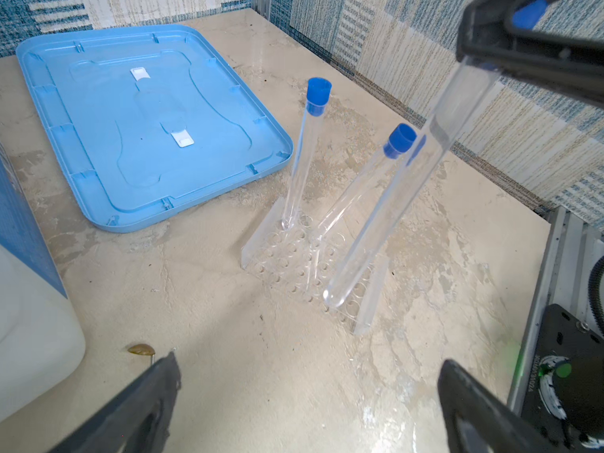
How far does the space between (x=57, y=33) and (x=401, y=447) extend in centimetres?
67.5

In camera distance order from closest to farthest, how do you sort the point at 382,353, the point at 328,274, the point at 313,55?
the point at 382,353
the point at 328,274
the point at 313,55

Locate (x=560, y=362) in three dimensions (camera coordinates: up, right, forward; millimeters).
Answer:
(-127, 259, 262)

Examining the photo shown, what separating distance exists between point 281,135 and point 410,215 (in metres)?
0.208

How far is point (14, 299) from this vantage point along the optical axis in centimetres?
13.1

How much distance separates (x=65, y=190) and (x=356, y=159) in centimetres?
35.1

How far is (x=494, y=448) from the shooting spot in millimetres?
72

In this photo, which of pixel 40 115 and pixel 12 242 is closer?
pixel 12 242

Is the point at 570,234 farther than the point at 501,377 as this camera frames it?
Yes

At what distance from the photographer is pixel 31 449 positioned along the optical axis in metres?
0.183

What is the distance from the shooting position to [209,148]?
343mm

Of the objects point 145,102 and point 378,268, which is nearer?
point 378,268

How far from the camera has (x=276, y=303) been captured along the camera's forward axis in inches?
10.44

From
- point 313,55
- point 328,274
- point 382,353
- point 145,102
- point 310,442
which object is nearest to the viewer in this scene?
point 310,442

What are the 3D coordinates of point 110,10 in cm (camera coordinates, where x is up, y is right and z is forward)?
(33.7, -31.9, 44.5)

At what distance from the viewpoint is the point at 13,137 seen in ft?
0.983

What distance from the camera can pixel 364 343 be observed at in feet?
0.858

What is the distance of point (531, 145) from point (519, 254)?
185 mm

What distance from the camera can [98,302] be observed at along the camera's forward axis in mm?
235

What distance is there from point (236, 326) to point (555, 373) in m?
0.312

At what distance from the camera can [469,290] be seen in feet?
1.045

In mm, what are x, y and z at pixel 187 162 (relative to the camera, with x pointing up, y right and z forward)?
(72, -137, 324)

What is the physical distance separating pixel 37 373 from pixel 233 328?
0.417ft
